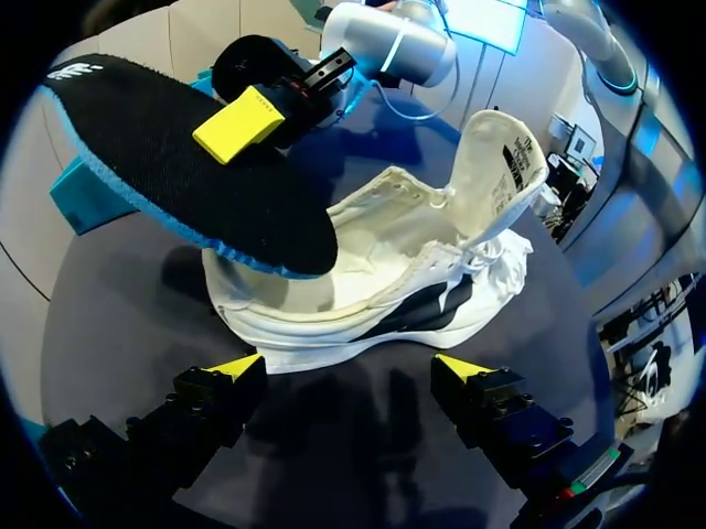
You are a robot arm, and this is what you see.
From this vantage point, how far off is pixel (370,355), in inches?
Pixel (370,355) sits about 7.3 inches away.
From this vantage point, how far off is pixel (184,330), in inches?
Pixel (184,330) sits about 7.0 inches away.
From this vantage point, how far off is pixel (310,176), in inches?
Pixel (310,176) sits about 12.4 inches away.
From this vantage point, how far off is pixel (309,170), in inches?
Pixel (309,170) sits about 12.8 inches away.
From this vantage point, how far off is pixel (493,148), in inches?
Pixel (493,148) sits about 4.0 inches away.
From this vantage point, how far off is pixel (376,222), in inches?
Pixel (376,222) sits about 6.5 inches away.
